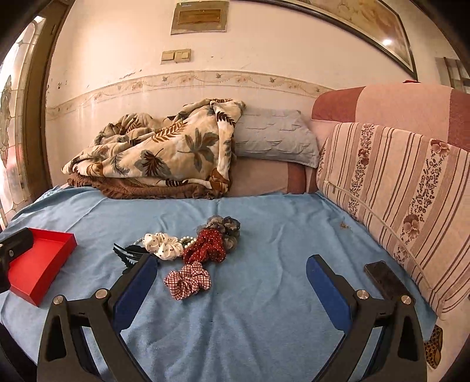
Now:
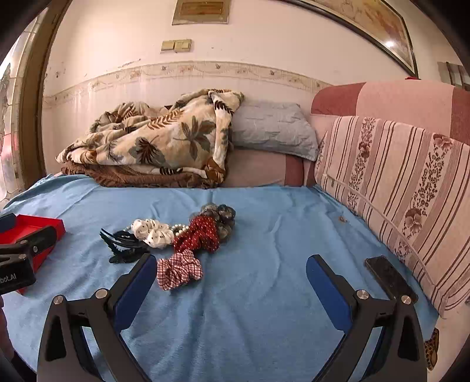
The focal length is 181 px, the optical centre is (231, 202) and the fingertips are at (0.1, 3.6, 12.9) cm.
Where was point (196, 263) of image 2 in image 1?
[205, 274]
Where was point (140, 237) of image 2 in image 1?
[151, 251]
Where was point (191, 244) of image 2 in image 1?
[200, 257]
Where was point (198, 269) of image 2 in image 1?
[207, 280]
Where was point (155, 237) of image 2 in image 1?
[165, 250]
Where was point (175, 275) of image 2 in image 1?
[186, 286]
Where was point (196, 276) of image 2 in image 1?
[205, 286]
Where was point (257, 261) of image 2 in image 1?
[261, 271]
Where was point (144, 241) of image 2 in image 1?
[155, 254]
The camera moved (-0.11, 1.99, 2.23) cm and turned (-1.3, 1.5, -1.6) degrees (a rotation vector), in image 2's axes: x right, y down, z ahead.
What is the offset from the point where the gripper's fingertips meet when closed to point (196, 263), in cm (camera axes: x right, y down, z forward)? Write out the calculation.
Same point in image 1: (205, 274)
Lens distortion: small
With the camera's turn undone = (205, 274) rotated by (1.3, -1.5, 1.6) degrees = (198, 269)
Parallax in y = 269 - 263 = 6 px, too small to triangulate
Depth ~ 27.8 cm
Right of the camera ~ -5.7 cm
Down from the camera ~ 9.9 cm
Offset = (right, down, depth) - fingertips = (-5.7, 9.9, 27.8) - (0.1, 3.6, 12.9) = (-5.8, 6.3, 14.9) cm
If I closed now, would that point be between the fingertips? no
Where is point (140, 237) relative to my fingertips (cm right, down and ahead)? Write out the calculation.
Same point in image 1: (151, 251)
Lens distortion: too large to triangulate
Depth ~ 31.4 cm
Right of the camera ~ -17.7 cm
Down from the camera ~ 6.8 cm
Offset = (right, down, depth) - fingertips = (-17.7, 6.8, 31.4) - (0.1, 3.6, 12.9) = (-17.8, 3.2, 18.5) cm
If I closed now, would that point be between the fingertips? no
